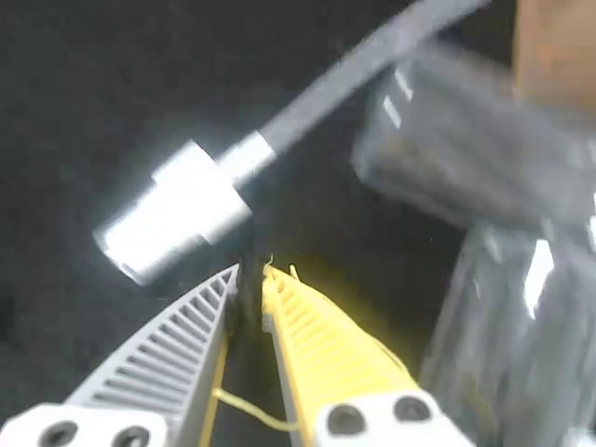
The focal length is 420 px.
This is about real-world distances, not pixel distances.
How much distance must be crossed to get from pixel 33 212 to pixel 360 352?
125mm

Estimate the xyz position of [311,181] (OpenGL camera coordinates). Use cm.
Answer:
(0.9, 1.4, -15.6)

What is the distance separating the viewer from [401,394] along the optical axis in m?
0.078

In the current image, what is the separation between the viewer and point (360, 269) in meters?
0.151

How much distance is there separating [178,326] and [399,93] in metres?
0.117

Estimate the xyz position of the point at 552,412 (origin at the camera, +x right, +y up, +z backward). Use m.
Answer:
(0.089, -0.065, -0.142)

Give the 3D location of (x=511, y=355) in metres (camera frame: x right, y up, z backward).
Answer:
(0.077, -0.047, -0.146)

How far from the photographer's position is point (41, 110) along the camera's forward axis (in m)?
0.158

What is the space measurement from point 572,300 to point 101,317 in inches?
6.44

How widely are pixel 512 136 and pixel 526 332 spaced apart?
7.1 centimetres

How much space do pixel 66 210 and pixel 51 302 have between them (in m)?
0.032

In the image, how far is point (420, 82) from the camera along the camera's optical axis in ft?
0.535

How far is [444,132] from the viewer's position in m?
0.159

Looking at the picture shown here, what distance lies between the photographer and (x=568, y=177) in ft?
0.513

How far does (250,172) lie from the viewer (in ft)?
0.510

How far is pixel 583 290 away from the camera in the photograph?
0.491 ft

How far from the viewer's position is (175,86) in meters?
0.162
